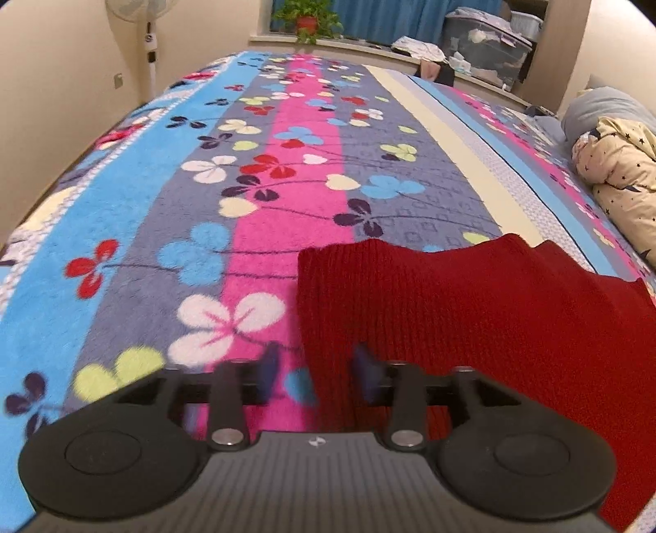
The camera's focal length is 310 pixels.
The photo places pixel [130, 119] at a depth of 45.1 centimeters.
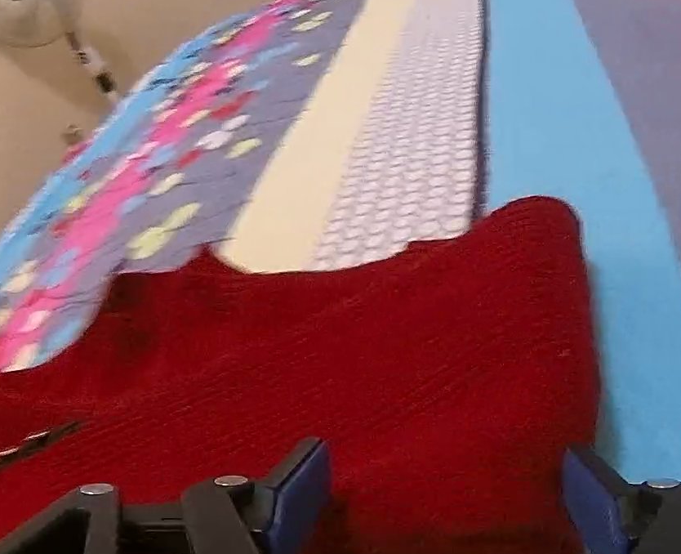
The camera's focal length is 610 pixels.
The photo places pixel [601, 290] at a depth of 25.9 centimeters.
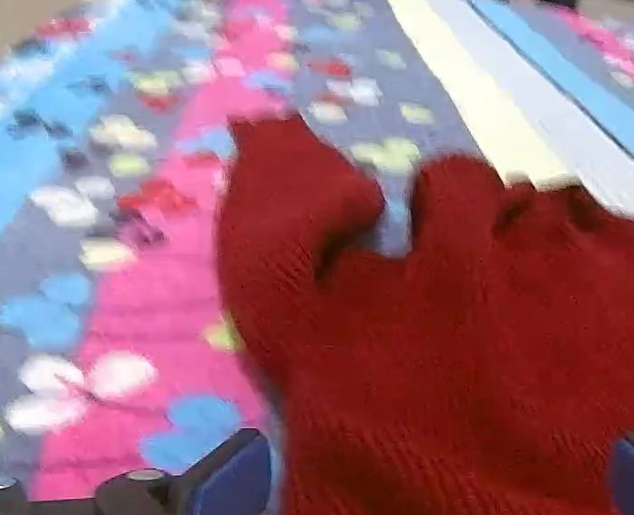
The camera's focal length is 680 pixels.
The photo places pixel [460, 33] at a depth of 115.6 centimeters.
